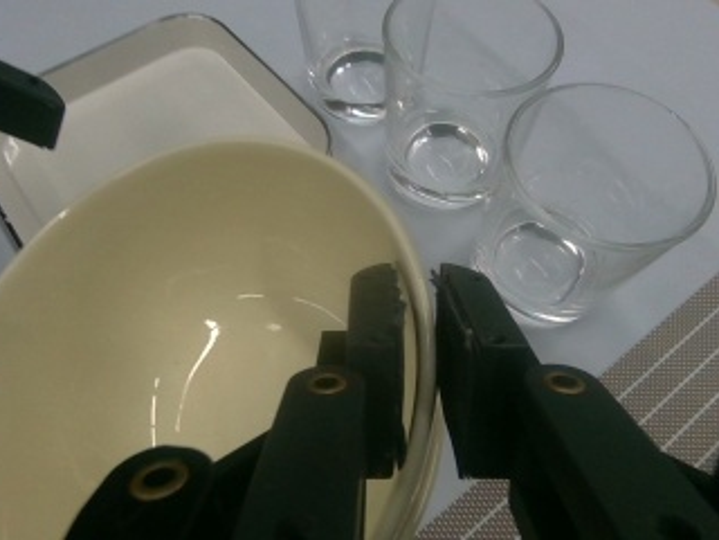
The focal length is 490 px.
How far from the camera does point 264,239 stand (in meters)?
0.14

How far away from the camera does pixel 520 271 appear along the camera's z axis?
0.20 m

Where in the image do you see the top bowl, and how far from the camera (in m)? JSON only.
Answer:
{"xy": [165, 338], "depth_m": 0.148}

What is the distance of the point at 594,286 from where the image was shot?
0.599ft

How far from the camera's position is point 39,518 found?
0.327 feet

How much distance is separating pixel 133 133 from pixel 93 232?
178 millimetres

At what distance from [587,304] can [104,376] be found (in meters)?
0.18

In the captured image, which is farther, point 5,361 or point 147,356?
point 147,356

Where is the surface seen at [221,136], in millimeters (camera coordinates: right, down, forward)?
(-77, -74, 273)

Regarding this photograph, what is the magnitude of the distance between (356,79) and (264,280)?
0.18m

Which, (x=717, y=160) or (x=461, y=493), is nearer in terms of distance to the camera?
(x=461, y=493)

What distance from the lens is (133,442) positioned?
139 mm

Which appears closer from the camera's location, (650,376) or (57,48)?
(650,376)

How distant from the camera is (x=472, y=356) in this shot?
72 millimetres

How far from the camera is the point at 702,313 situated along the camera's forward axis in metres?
0.23

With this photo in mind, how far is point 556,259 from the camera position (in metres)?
0.17

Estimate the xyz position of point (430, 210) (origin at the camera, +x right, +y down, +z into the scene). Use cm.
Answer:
(3.7, -3.1, 25.7)

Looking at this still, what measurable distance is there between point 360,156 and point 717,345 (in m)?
0.20
